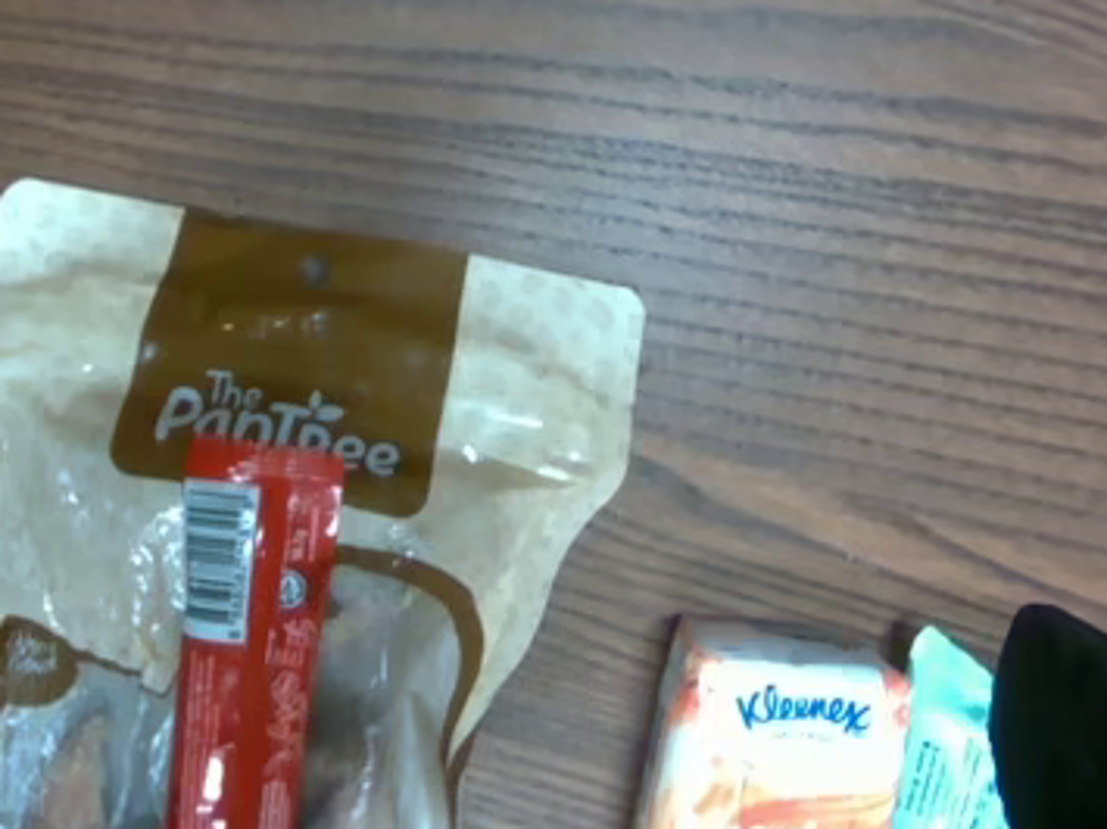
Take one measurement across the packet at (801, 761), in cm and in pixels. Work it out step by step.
Physical span ≈ 5.3 cm
Opposite edges: (657, 736), (897, 778)
Apparent span = √((897 - 657)² + (778 - 736)²) = 244 px
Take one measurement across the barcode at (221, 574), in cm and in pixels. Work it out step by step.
Physical span ≈ 3.2 cm
Opposite edges: (221, 484), (221, 640)
Apparent span = 640 - 484 = 156 px
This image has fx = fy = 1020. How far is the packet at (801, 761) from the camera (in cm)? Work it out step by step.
Depth = focal length × physical span / apparent span = 1020 × 5.3 / 244 = 22.2 cm
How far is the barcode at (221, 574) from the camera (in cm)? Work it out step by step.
Depth = focal length × physical span / apparent span = 1020 × 3.2 / 156 = 20.9 cm
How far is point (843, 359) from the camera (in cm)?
24.8
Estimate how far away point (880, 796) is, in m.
0.223
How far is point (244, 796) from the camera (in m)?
0.209
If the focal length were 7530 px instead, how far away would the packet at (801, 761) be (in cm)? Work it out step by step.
Depth = focal length × physical span / apparent span = 7530 × 5.3 / 244 = 163.6 cm
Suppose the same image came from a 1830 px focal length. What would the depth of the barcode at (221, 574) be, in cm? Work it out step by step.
Depth = focal length × physical span / apparent span = 1830 × 3.2 / 156 = 37.5 cm
